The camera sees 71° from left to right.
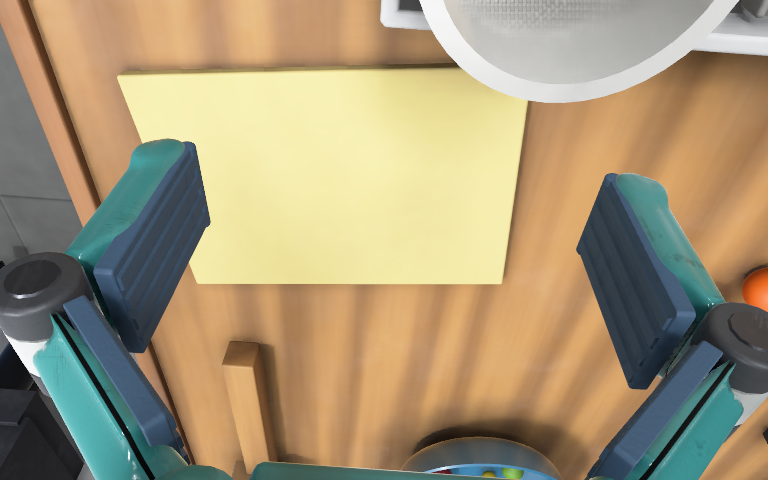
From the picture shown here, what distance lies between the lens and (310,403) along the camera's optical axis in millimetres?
507

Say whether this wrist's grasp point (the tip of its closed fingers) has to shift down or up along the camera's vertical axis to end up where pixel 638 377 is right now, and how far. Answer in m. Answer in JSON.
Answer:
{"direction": "down", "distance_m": 0.038}

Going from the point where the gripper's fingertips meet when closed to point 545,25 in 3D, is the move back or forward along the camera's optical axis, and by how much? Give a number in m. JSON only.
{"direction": "forward", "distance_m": 0.056}

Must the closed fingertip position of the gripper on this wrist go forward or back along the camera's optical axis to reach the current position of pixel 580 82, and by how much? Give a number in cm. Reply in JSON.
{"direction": "forward", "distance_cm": 2.6}

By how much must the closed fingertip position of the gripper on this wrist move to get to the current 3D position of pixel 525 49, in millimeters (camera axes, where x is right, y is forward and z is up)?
(43, 42, 51)

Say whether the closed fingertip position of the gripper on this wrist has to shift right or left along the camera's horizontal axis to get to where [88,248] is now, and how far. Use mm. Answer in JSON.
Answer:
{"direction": "left", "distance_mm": 57}

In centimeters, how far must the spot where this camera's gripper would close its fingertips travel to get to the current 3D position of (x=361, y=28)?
16.9

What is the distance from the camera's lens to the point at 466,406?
0.50 meters

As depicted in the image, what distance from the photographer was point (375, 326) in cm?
42.8

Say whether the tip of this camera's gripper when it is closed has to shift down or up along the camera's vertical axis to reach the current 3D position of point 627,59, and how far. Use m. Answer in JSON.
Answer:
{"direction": "up", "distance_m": 0.043}

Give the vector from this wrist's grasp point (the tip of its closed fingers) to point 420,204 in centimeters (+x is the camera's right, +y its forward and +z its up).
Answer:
(1.9, 20.0, 1.1)

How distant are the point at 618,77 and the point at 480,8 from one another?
0.06 m

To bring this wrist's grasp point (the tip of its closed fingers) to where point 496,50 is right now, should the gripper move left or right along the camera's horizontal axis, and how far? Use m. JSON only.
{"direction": "right", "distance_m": 0.032}

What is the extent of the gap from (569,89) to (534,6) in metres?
0.06

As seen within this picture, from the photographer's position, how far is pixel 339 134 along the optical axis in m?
0.31

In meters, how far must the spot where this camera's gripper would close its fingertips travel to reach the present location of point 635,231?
0.06

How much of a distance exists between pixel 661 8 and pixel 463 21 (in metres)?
0.06

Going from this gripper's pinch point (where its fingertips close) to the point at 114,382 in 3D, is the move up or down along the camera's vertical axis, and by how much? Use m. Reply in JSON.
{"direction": "down", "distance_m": 0.032}

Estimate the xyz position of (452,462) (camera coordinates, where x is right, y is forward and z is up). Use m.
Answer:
(0.060, 0.474, -0.194)

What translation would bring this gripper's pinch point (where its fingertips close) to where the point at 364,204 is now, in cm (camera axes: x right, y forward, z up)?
(-1.5, 20.2, 1.1)
